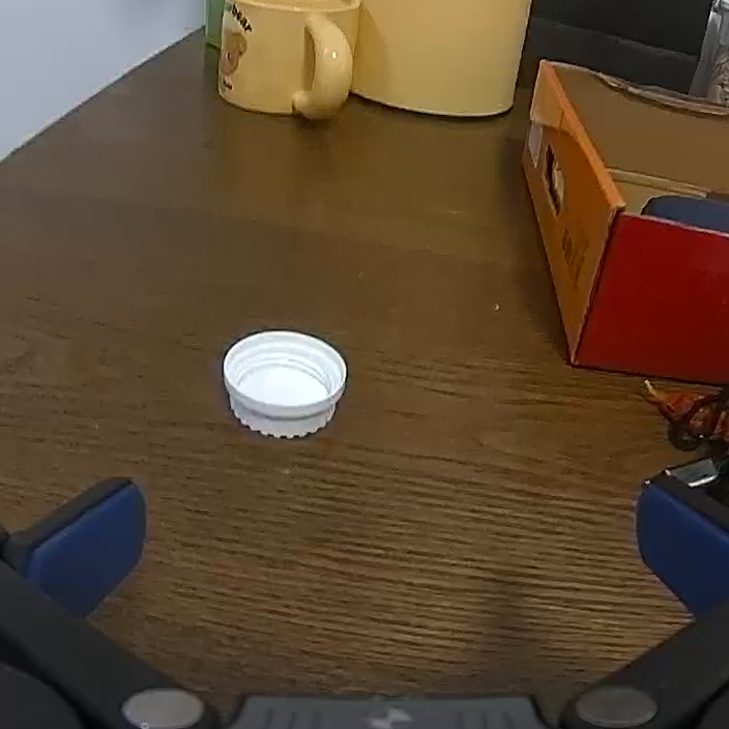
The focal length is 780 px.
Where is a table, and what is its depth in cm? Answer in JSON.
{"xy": [150, 265], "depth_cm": 33.2}
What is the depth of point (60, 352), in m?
0.273
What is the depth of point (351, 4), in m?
0.529
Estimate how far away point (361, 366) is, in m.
0.293
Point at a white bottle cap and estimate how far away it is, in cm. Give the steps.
Position in the image: (284, 378)
Opposite edges: (223, 385), (346, 385)
Size in pixels = 346 - 223 = 123 px
Physical size: about 4.1 cm
Depth = focal length * physical size / size in pixels = 780 * 4.1 / 123 = 26.0 cm
